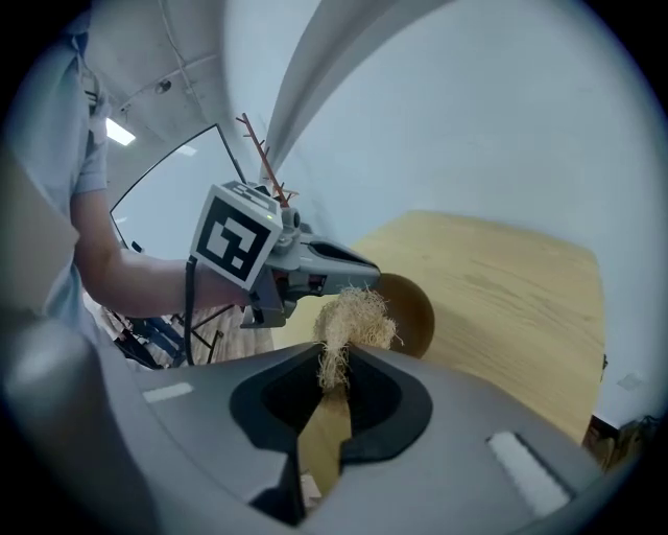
closer one (the scrubber at 353,320, the point at 344,193): the scrubber at 353,320
dist the scrubber at 353,320 to the point at 214,354: 1920 mm
the point at 478,224 to the point at 259,177 dist: 2733 mm
